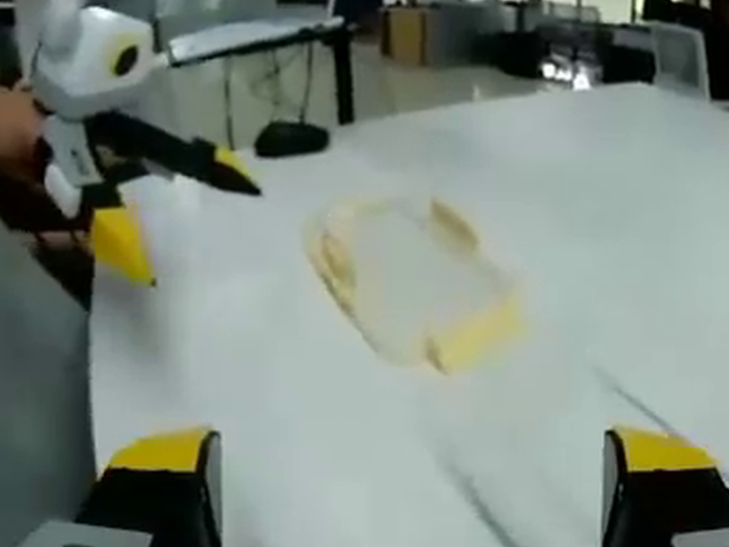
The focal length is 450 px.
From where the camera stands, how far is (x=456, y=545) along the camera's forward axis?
169 millimetres

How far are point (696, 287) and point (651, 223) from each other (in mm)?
103

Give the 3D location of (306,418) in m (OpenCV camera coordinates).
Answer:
(-0.032, 0.079, 0.234)

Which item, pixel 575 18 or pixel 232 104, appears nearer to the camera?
pixel 232 104

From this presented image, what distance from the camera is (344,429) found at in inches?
8.94

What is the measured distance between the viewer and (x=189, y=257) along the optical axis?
36.9 cm

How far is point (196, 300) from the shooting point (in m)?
0.323

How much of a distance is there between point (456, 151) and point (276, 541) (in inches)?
18.90

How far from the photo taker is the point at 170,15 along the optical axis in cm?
462.2

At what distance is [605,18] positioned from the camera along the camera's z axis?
4070 mm

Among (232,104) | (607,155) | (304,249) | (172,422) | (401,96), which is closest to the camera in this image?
(172,422)

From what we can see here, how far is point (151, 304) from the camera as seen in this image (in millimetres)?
319

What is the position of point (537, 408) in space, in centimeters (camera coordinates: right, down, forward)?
(9.2, 7.6, 22.5)

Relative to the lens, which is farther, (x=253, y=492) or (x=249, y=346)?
(x=249, y=346)

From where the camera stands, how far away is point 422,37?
433.9 centimetres

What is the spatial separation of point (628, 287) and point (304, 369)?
0.241 meters

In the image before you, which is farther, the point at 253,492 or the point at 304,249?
the point at 304,249

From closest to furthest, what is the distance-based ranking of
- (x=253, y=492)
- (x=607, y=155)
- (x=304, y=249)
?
(x=253, y=492), (x=304, y=249), (x=607, y=155)

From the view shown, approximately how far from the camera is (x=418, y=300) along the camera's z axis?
0.308 m

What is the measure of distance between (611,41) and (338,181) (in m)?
4.523

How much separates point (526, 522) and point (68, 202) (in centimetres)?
29.4

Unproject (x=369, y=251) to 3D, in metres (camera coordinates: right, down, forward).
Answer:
(0.004, -0.018, 0.361)

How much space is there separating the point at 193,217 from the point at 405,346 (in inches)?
10.68
